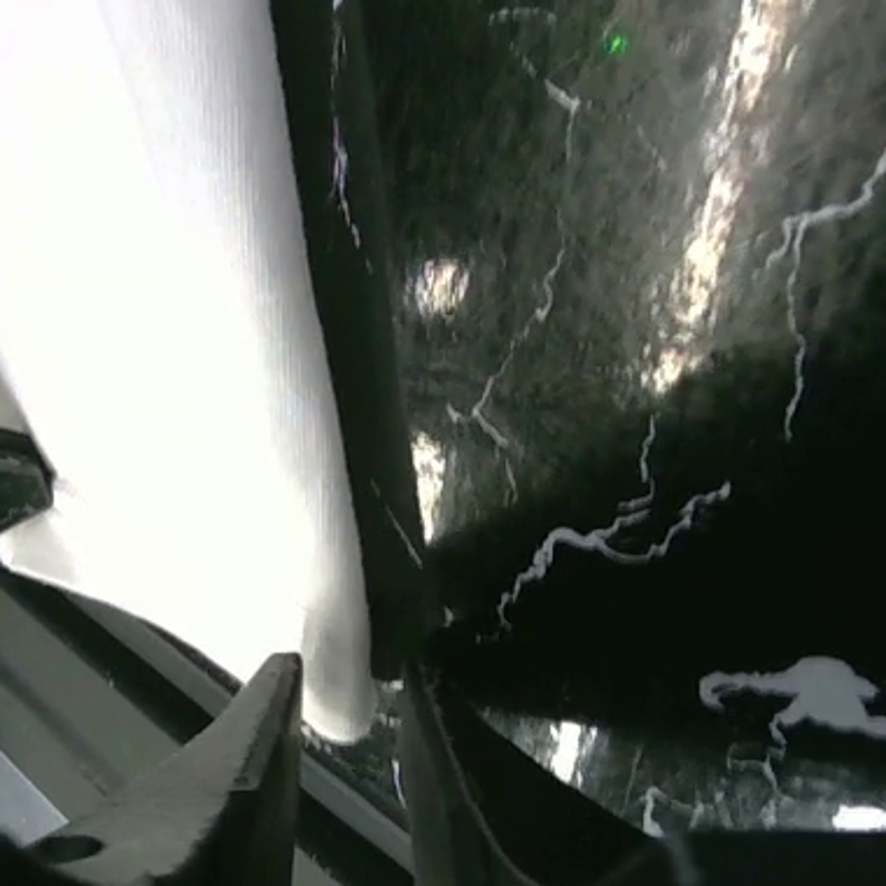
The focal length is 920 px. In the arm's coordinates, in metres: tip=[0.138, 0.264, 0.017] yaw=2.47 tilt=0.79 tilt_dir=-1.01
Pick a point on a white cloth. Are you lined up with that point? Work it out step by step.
White cloth: pixel (17, 204)
Spot straight below the gripper: (351, 676)
Offset right in the picture ~ -0.070 m
Offset up in the picture ~ 0.063 m
Picture right, in the arm's axes = (cos(yaw), sin(yaw)) = (cos(2.47), sin(2.47)) = (-0.783, 0.622)
Picture up, in the arm's axes = (-sin(yaw), cos(yaw)) = (-0.622, -0.783)
Move = offset right * picture right + offset up * picture up = -0.070 * (-0.783, 0.622) + 0.063 * (-0.622, -0.783) = (0.016, -0.093) m
Target = tip + move = (0.138, 0.264) + (0.016, -0.093) = (0.154, 0.171) m
Length of the move = sqrt(0.016**2 + (-0.093)**2) = 0.094 m
Lined up (within 0.02 m)? 0.094 >= 0.02, so no
